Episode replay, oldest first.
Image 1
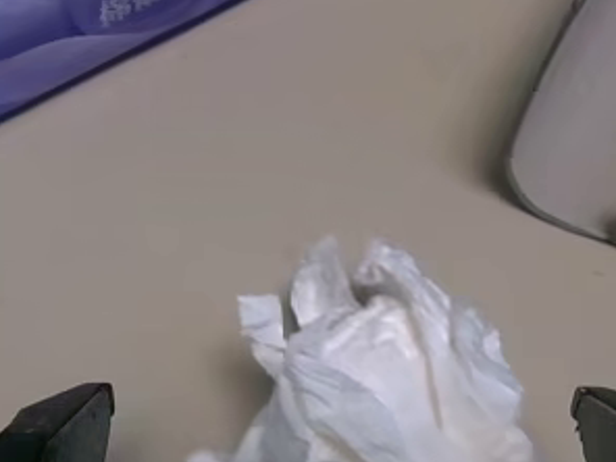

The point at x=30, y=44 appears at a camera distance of 195 millimetres.
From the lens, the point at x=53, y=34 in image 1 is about 198 millimetres away.
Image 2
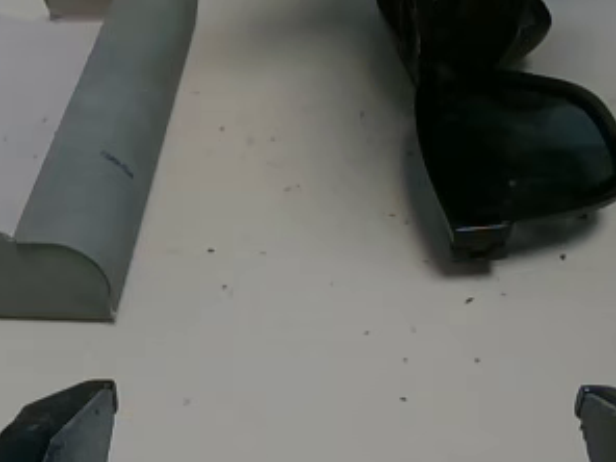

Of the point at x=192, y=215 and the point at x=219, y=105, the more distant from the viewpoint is the point at x=219, y=105.
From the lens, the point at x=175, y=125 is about 256 millimetres away.
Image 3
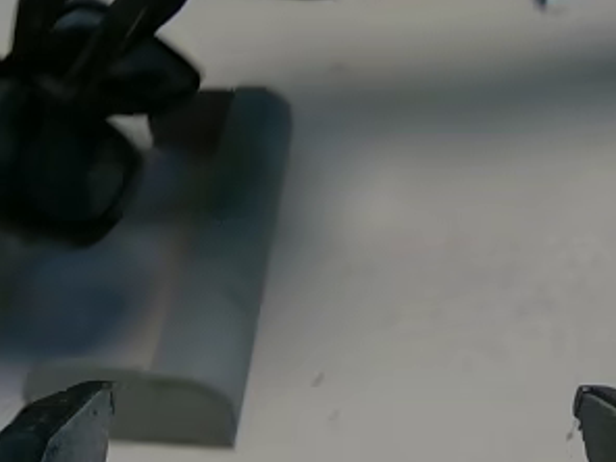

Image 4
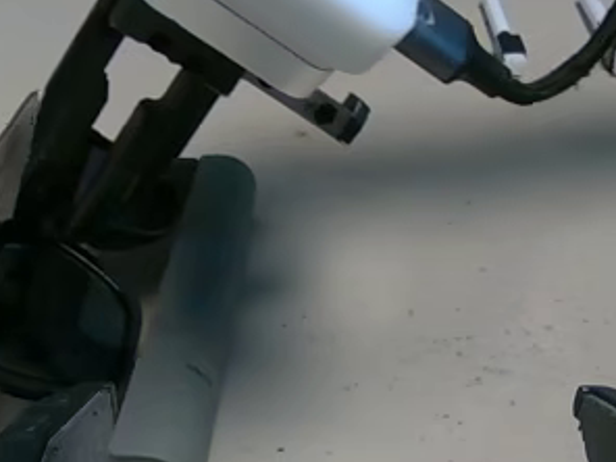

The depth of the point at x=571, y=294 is 278 millimetres.
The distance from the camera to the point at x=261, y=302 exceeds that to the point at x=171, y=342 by 52 millimetres.
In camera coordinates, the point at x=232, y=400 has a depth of 241 millimetres.
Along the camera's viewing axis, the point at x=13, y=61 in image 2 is 282 millimetres out.
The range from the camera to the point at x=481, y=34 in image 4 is 471 millimetres.
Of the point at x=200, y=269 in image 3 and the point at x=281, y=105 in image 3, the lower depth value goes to the point at x=200, y=269 in image 3.
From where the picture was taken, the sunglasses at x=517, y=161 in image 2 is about 213 millimetres away.
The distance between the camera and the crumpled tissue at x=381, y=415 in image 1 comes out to 121 millimetres.
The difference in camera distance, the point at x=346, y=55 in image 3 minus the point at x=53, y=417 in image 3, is 287 millimetres.
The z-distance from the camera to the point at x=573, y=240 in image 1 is 185 millimetres.
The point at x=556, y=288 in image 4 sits 281 millimetres from the camera.
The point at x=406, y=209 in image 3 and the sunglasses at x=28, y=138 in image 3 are 132 millimetres apart.
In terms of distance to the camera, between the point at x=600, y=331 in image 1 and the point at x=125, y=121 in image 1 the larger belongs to the point at x=125, y=121 in image 1.
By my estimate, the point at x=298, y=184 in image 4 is 347 millimetres from the camera.
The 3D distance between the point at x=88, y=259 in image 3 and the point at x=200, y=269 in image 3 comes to 59 millimetres.
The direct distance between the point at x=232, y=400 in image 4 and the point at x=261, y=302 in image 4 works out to 47 millimetres.
